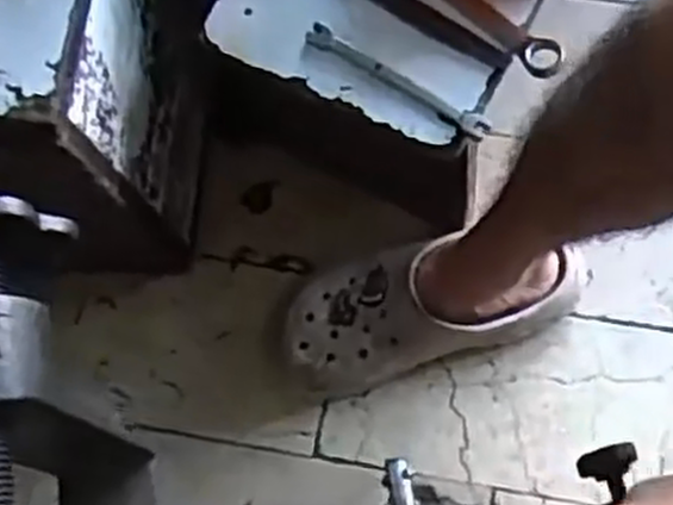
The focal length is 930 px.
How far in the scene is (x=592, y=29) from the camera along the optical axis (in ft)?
2.80

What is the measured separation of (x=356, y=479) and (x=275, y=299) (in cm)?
16.5

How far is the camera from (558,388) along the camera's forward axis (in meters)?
0.76

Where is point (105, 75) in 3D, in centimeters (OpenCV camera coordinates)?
(-14.8, -11.5, 61.3)

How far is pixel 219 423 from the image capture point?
0.79 meters

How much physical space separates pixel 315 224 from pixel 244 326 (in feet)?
0.35

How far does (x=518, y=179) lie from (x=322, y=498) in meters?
0.34

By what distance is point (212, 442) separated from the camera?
2.576 ft

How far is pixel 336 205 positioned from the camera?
819 mm

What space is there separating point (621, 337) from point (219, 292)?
0.34 m

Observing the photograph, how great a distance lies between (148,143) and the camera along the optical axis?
70.2cm

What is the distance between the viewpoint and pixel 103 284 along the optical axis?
828mm

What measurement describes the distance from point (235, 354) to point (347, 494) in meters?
0.15

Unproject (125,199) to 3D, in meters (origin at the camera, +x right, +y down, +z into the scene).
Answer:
(-0.144, -0.038, 0.662)

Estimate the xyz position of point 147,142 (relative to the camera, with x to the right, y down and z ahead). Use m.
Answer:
(-0.138, -0.082, 0.698)

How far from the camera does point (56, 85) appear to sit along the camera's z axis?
0.55 m

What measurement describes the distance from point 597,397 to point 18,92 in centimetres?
49.2

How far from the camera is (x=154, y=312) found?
2.679 feet
